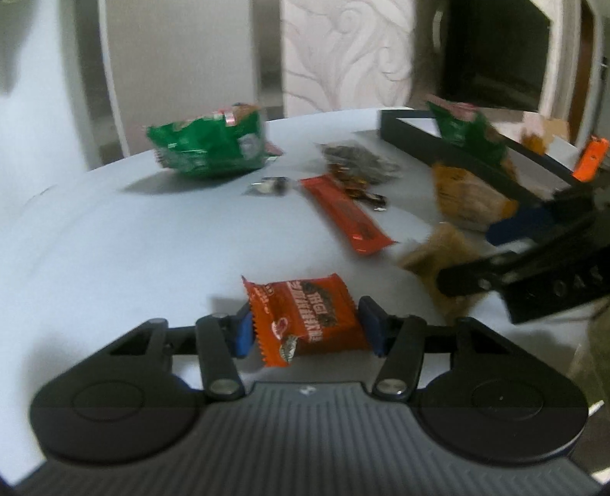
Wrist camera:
Operator: Along the viewing direction, how far away is pixel (432,367) (centimetres)?
Robot: About 13.1 centimetres
Operator: Along the viewing direction, how far away is pixel (171,456) (centimetres)?
Robot: About 3.9 centimetres
Operator: Along the viewing direction, how far away is pixel (501,160) (centimetres)?
Robot: About 27.3 centimetres
Operator: Along the viewing direction, how far away is pixel (343,142) (centimetres)?
Robot: About 29.2 centimetres
Operator: Along the viewing direction, how far away is pixel (302,347) (centimetres)?
Robot: About 13.1 centimetres
Operator: Along the viewing direction, how far away is pixel (256,316) (centimetres)?
Robot: About 12.7 centimetres
